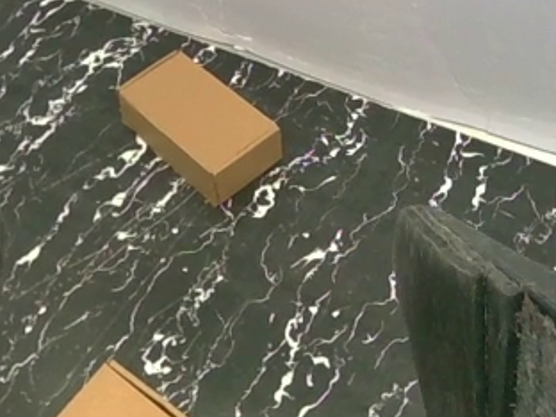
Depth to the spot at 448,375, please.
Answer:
Roughly 4.7 in from the viewpoint.
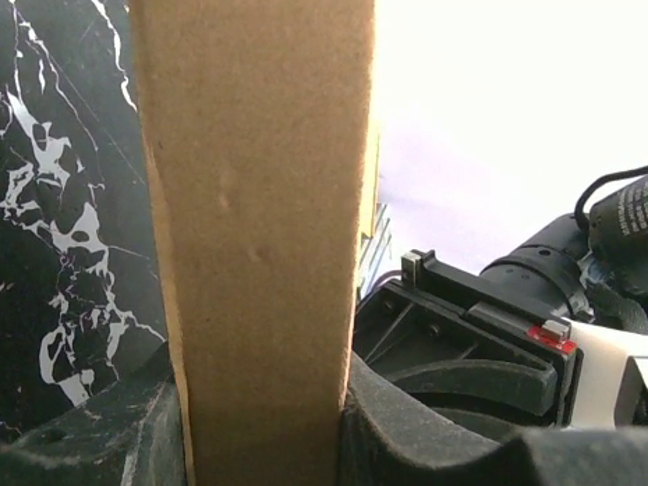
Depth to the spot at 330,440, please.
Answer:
Roughly 3.9 in from the viewpoint.
